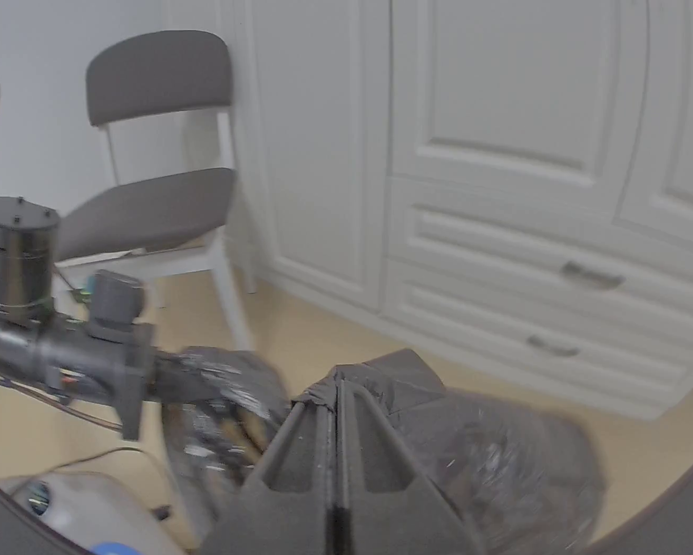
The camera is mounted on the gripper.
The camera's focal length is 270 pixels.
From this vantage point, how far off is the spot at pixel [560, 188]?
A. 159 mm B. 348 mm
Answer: B
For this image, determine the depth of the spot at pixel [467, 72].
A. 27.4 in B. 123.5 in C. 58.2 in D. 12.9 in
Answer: D
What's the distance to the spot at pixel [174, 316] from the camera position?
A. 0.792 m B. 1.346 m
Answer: A
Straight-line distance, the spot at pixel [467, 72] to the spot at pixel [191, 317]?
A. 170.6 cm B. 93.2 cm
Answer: B
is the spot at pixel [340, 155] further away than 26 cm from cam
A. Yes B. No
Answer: A
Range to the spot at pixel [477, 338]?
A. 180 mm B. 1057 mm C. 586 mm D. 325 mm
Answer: C
